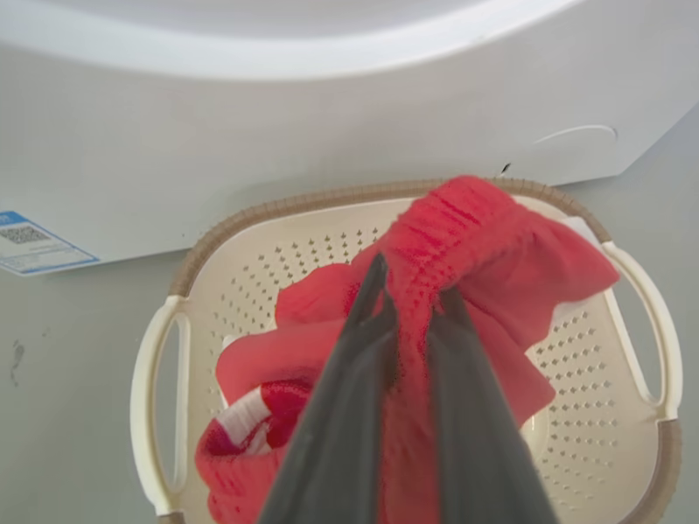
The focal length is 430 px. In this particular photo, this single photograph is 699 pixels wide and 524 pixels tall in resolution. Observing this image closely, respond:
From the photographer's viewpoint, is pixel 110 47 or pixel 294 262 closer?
pixel 110 47

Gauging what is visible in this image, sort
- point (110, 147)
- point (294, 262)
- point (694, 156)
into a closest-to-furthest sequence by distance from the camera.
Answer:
1. point (110, 147)
2. point (294, 262)
3. point (694, 156)

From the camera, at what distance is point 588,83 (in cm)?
26.9

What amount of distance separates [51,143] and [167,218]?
0.11 metres

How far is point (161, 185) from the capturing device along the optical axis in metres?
0.32

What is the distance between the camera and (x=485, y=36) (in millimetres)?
225

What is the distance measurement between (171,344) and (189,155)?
12.3 cm

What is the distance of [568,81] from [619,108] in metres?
0.08

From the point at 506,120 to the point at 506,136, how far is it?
0.075ft

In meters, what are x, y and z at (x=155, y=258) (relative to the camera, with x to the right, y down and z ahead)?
(-0.190, -0.004, 0.458)

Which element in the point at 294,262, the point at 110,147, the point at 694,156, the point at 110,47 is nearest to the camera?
the point at 110,47

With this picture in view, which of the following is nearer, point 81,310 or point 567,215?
point 567,215

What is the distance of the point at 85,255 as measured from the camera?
410 millimetres

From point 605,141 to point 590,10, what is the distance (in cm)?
17.1

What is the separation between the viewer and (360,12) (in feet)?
0.73

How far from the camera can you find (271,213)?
305 millimetres

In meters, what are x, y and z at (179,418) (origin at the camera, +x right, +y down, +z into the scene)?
(-0.101, 0.094, 0.281)

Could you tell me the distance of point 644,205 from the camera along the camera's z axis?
453 mm

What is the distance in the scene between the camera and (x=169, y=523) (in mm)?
235

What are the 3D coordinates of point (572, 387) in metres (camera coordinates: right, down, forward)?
(0.176, 0.101, 0.325)

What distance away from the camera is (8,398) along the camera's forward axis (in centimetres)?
43.2

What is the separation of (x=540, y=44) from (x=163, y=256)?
1.279 ft

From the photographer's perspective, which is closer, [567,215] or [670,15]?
[670,15]
